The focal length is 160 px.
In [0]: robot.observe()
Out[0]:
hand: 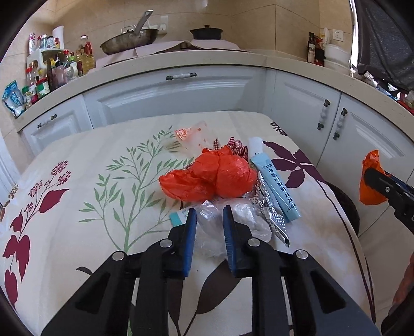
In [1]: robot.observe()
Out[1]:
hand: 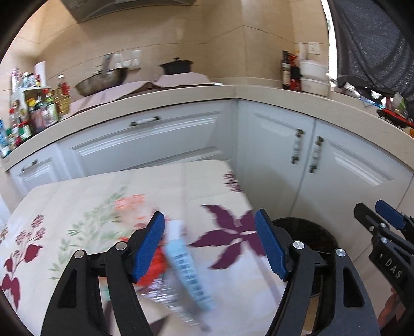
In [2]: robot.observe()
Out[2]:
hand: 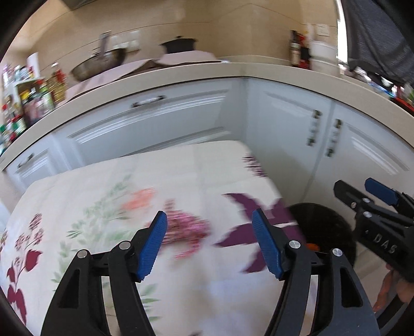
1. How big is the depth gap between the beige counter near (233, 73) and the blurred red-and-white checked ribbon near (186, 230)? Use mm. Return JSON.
{"result_mm": 381}
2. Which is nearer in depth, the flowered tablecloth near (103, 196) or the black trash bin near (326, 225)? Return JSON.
{"result": "flowered tablecloth"}
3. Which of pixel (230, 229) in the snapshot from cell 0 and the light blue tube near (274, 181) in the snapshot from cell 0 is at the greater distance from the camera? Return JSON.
{"result": "light blue tube near (274, 181) in the snapshot from cell 0"}
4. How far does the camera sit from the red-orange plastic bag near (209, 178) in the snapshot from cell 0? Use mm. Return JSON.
{"result_mm": 147}
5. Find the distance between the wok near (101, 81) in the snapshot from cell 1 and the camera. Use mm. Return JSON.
{"result_mm": 523}
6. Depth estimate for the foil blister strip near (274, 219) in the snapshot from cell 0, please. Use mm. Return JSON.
{"result_mm": 133}
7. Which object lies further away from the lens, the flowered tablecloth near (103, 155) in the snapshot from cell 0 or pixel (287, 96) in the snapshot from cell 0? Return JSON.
{"result": "pixel (287, 96) in the snapshot from cell 0"}
